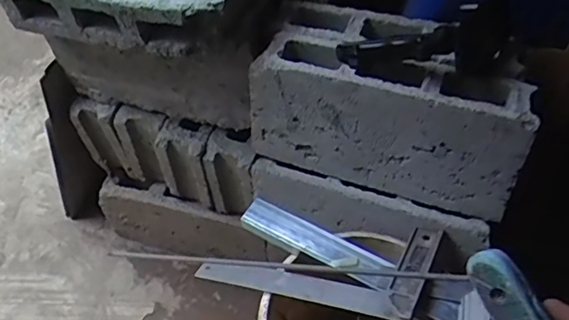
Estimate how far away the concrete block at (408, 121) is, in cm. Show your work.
Endpoints: (250, 79), (529, 150)
Actual size ≈ 43.5 cm
Size in the image = √((529 − 250)² + (150 − 79)²) = 288 px
Focal length ≈ 540 px
Distance from the camera = focal length × actual size ÷ size in the image = 540 × 43.5 ÷ 288 = 81.6 cm
